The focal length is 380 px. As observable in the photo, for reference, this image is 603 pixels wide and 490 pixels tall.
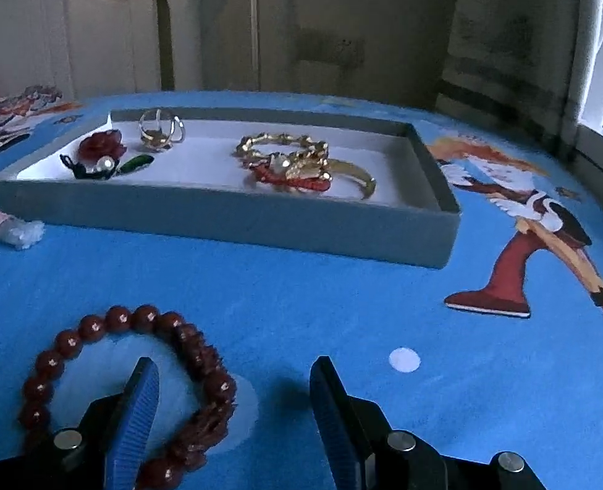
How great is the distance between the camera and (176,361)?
13.3cm

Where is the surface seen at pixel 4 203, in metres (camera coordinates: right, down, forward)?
(-0.198, -0.033, 0.201)

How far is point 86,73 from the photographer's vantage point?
970 mm

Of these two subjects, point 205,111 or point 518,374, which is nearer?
point 518,374

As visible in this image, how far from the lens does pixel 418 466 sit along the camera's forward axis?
6.7 cm

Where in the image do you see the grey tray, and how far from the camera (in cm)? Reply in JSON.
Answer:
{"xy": [231, 219], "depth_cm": 19.3}

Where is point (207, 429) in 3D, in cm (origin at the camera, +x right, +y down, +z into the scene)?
(-2.7, 5.6, 10.3)

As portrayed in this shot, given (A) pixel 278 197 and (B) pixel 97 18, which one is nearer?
(A) pixel 278 197

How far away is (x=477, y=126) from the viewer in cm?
51.9

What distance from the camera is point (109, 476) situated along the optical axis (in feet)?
0.190

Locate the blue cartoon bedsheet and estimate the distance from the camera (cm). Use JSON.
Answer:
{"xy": [354, 312], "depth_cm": 16.5}

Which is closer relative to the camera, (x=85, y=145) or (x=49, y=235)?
(x=49, y=235)

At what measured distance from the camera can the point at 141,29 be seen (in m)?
0.896

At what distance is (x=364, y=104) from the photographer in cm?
52.1

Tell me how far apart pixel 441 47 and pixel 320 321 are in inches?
38.42

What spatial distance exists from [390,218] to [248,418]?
113mm

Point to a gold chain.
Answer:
(293,157)

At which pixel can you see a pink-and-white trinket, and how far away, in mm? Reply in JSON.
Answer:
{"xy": [15, 230], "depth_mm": 182}

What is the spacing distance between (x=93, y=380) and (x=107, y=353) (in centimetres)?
1.4

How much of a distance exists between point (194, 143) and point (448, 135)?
0.304 meters

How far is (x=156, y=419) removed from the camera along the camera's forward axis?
0.362 feet

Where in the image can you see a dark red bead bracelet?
(218,385)
